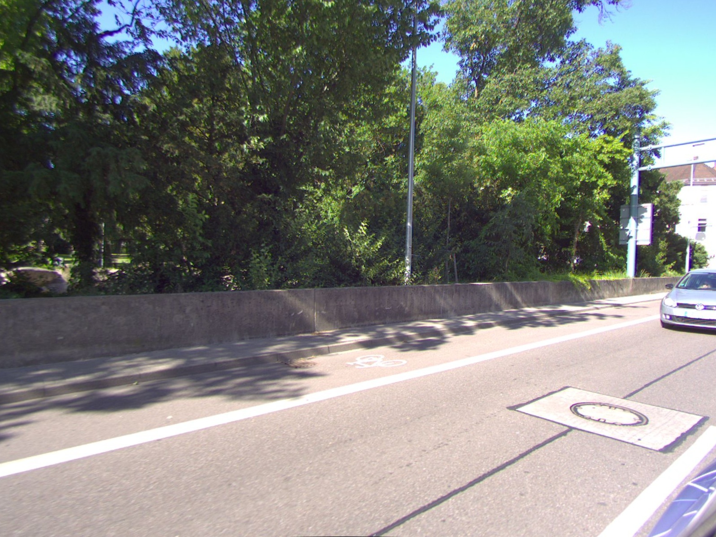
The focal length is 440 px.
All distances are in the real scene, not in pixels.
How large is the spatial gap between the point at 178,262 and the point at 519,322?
817 centimetres

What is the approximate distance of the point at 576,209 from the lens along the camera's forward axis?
21.5 metres

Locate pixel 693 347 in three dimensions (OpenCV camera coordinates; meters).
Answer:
(6.07, 1.38, 8.24)

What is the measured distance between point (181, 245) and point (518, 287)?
9776 mm

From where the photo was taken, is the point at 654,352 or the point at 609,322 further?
the point at 609,322

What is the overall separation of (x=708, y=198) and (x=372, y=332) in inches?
2759

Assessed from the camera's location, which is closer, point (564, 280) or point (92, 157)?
point (92, 157)

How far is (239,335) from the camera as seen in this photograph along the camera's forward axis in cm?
746

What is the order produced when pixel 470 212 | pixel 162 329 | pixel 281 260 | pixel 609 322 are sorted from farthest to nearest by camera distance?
1. pixel 470 212
2. pixel 609 322
3. pixel 281 260
4. pixel 162 329

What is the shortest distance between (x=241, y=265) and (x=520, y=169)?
13.0m

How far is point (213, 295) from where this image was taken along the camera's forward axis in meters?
7.15

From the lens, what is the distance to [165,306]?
665 centimetres

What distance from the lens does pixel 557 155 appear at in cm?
1811

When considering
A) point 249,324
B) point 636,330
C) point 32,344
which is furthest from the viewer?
point 636,330

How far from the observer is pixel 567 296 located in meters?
15.8

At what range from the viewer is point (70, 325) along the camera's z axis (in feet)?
19.2

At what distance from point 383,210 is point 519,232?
6.20 meters

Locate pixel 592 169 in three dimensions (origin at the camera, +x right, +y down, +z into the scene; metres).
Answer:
(10.23, -4.14, 19.67)

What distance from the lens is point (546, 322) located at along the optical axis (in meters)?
11.4

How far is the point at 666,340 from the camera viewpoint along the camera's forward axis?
8.97 metres

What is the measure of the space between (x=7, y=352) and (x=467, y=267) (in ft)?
49.4

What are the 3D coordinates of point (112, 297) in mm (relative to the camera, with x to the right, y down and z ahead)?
(-3459, 394, 6177)

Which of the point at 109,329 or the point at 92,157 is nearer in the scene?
the point at 109,329
